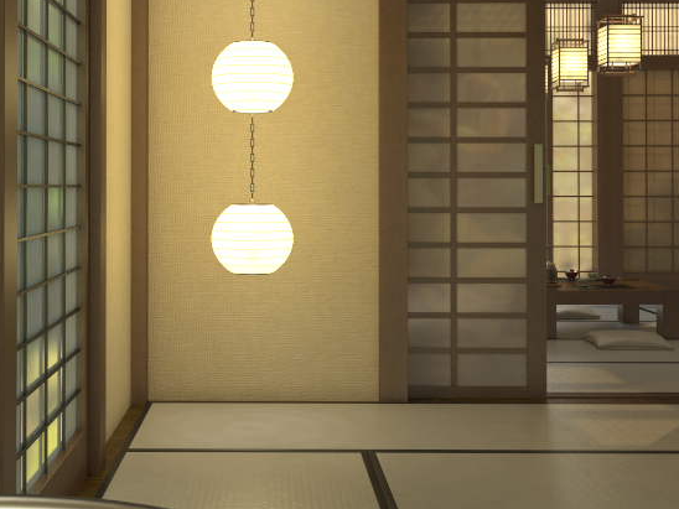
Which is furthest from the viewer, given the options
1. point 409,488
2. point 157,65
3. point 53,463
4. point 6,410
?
point 157,65

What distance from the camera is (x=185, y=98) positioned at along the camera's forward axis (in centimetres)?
546

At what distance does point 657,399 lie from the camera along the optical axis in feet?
19.0

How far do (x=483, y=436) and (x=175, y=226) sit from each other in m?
1.83

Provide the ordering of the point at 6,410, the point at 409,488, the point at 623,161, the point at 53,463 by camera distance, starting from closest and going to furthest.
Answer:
the point at 6,410, the point at 53,463, the point at 409,488, the point at 623,161

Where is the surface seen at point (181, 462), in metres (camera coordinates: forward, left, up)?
(4.29, 0.61, -0.80)

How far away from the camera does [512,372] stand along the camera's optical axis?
19.0ft

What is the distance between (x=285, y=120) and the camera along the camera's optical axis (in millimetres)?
5499

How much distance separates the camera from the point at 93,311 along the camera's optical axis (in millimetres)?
4095

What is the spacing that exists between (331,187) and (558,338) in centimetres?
300

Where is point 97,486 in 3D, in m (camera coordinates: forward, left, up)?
(3.97, 0.87, -0.83)

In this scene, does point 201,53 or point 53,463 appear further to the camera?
point 201,53

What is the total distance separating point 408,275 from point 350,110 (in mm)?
903

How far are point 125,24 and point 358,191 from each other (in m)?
1.42

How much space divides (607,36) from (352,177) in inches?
96.8

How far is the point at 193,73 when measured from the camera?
5.45 meters

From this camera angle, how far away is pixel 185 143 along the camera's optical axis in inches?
215

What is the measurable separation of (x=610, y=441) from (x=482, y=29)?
217cm

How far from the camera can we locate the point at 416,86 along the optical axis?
566cm

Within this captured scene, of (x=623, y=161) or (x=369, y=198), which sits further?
(x=623, y=161)

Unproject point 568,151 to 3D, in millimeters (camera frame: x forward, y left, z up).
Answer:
(11130, -2272, 1034)

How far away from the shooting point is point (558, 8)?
1092cm
